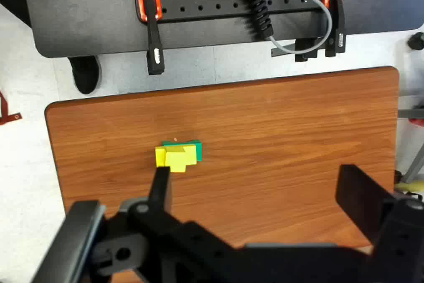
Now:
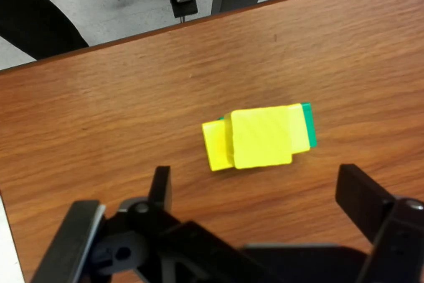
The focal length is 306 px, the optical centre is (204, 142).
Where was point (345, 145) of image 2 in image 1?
[220, 159]
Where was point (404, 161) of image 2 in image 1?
[244, 168]
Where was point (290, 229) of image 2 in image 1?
[190, 192]
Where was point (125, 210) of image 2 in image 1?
on the gripper
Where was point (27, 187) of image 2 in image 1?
[68, 161]
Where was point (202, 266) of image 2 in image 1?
on the gripper
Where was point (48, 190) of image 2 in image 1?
[79, 163]
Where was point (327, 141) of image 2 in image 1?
[212, 156]
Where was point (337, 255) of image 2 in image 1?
on the gripper
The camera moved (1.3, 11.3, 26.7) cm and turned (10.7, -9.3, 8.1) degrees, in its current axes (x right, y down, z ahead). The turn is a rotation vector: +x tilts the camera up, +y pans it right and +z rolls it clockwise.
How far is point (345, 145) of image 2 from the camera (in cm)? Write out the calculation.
Same point in image 1: (220, 159)
Lens distortion: small
With the camera's turn undone = (220, 159) rotated by (-10.7, 9.3, -8.1) degrees = (278, 212)
Disparity in x = 278 − 345 = -67 px
Pixels from centre = 278 − 204 = 74 px
Depth = (focal length × move right − pixels from centre × move ahead) ÷ disparity = (306 × 1.3 − 74 × 26.7) ÷ (-67) = (397.8 − 1975.8) ÷ (-67) = -1578 ÷ (-67) = 23.6 cm
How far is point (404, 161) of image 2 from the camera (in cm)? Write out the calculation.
Same point in image 1: (244, 168)
Lens distortion: small
With the camera's turn undone = (244, 168) rotated by (-10.7, 9.3, -8.1) degrees = (306, 219)
Disparity in x = 306 − 404 = -98 px
Pixels from centre = 306 − 204 = 102 px
Depth = (focal length × move right − pixels from centre × move ahead) ÷ disparity = (306 × 1.3 − 102 × 26.7) ÷ (-98) = (397.8 − 2723.4) ÷ (-98) = -2325.6 ÷ (-98) = 23.7 cm
